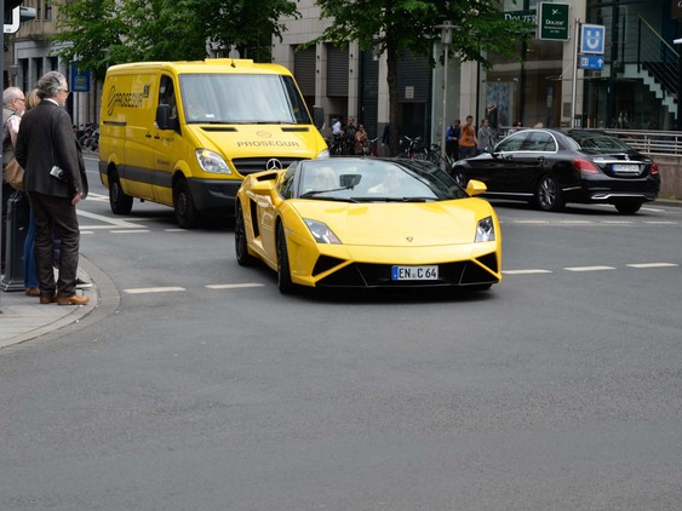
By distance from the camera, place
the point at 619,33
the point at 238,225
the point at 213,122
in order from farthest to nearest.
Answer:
the point at 619,33, the point at 213,122, the point at 238,225

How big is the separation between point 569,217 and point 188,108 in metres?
6.80

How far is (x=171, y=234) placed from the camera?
18539mm

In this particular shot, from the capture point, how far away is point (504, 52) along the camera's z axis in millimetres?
35614

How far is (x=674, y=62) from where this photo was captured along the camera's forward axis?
36.0m

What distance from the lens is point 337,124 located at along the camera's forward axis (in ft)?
163

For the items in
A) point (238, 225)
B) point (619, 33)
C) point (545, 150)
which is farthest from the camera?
point (619, 33)

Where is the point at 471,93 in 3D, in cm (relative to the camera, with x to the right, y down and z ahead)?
(409, -505, 4433)

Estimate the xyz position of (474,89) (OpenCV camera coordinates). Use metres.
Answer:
(4.16, -5.20, 44.30)

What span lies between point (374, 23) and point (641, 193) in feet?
39.7

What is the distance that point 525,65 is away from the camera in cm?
4121

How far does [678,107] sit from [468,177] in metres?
11.0

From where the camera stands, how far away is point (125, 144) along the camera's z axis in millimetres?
21911

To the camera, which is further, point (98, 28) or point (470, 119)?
point (98, 28)

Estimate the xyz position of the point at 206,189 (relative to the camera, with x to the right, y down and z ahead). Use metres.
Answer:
(-1.79, -0.88, 18.88)

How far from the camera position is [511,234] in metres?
18.8

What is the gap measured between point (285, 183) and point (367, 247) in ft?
6.29

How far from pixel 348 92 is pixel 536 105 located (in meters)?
12.5

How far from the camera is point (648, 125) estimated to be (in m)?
36.4

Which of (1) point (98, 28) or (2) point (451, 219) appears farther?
(1) point (98, 28)

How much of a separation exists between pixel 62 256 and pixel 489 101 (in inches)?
1297

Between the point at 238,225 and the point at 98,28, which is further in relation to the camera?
the point at 98,28

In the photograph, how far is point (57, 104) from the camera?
1138 centimetres
